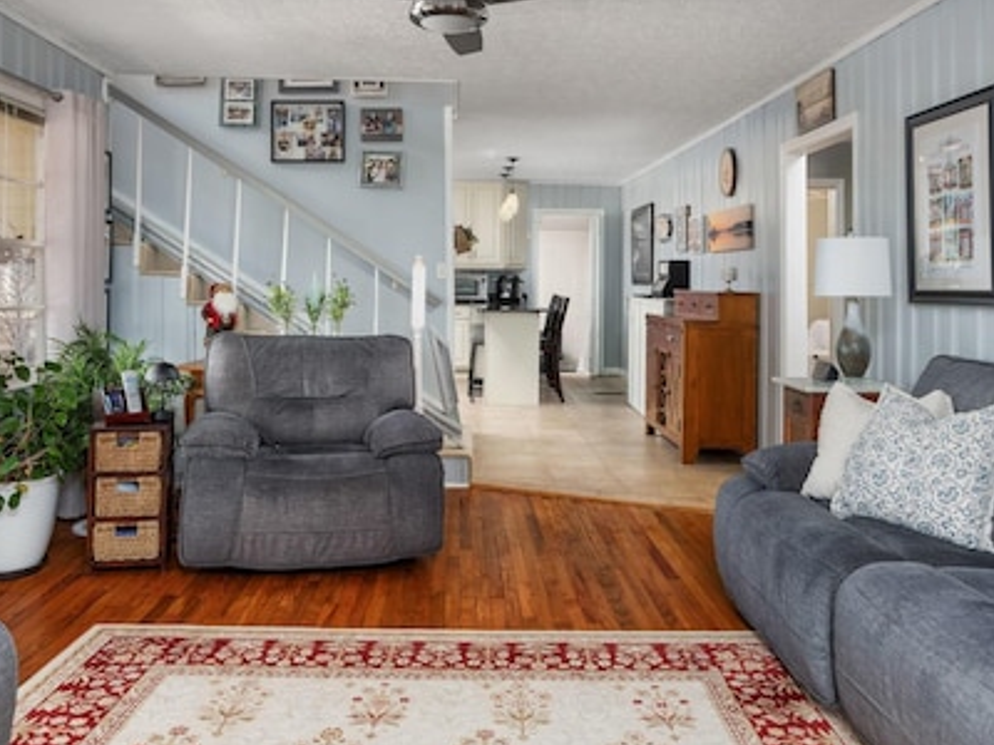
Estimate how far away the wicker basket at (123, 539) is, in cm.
353.1
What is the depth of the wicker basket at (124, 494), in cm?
353.5
